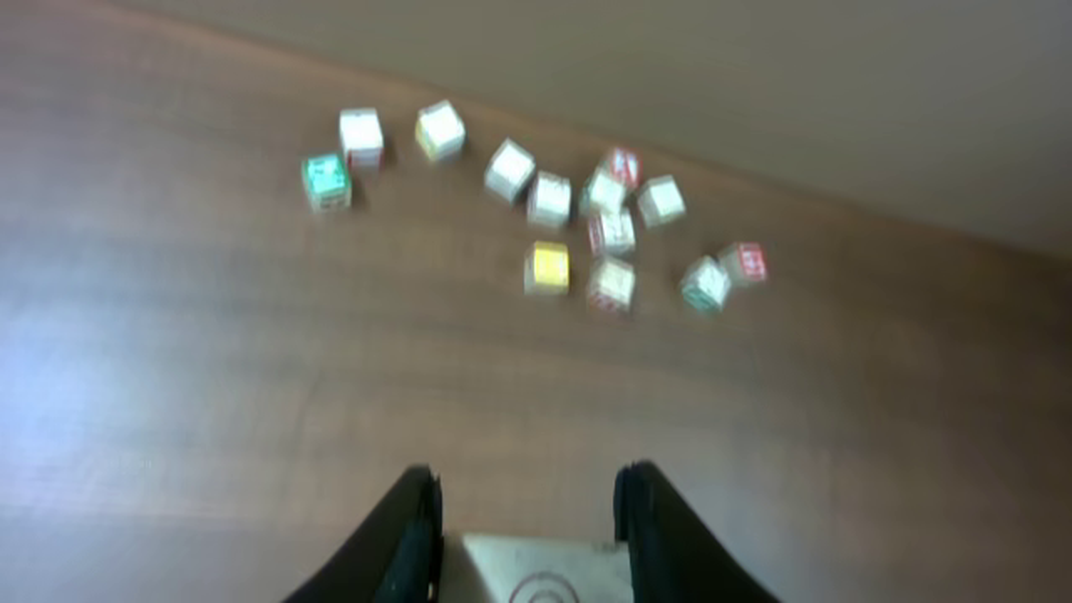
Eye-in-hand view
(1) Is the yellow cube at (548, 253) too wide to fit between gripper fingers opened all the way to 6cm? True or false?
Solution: false
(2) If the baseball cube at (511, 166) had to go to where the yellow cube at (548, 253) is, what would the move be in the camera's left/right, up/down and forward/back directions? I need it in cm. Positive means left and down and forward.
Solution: [-3.1, +7.6, -1.3]
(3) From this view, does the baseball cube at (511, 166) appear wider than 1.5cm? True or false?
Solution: true
